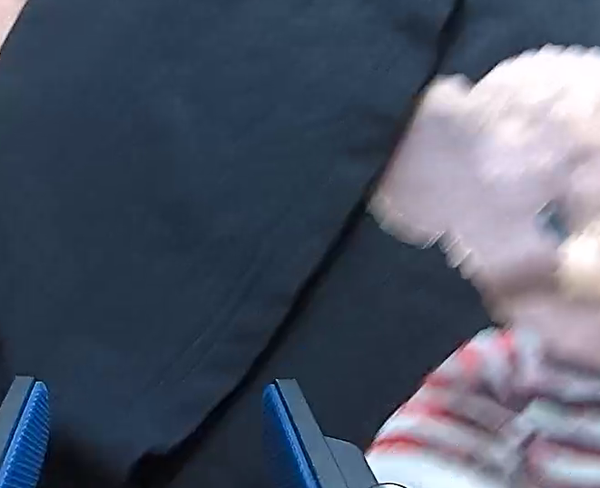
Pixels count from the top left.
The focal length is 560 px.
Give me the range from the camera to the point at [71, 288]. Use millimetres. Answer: 210 millimetres
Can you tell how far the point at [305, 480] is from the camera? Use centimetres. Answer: 9.1 centimetres
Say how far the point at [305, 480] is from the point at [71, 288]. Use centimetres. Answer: 15.2 centimetres
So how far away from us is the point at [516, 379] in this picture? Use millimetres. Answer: 165 millimetres
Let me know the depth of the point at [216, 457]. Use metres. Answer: 0.174 metres
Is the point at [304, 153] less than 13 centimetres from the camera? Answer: no
